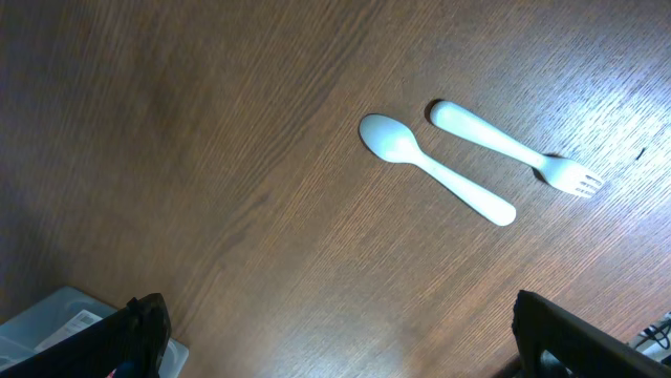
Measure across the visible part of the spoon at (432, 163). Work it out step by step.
Physical size ≈ 15.6 cm
Edges: (361, 123), (515, 211)
Size in pixels = √((515 - 361)² + (211 - 123)²) = 177 px
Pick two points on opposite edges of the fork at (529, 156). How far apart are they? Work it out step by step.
Physical size ≈ 15.8 cm
Edges: (432, 108), (597, 190)
Size in pixels = √((597 - 432)² + (190 - 108)²) = 184 px
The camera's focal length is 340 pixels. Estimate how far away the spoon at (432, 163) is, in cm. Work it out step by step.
Distance = focal length · physical size / size in pixels = 340 · 15.6 / 177 = 30.0 cm
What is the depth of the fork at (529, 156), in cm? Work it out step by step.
Distance = focal length · physical size / size in pixels = 340 · 15.8 / 184 = 29.2 cm
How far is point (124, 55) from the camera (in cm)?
29.3
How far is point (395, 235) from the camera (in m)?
0.323
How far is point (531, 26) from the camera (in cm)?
25.3
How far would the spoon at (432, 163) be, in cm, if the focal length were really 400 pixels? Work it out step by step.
Distance = focal length · physical size / size in pixels = 400 · 15.6 / 177 = 35.3 cm
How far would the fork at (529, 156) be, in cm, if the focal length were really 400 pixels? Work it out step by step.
Distance = focal length · physical size / size in pixels = 400 · 15.8 / 184 = 34.3 cm
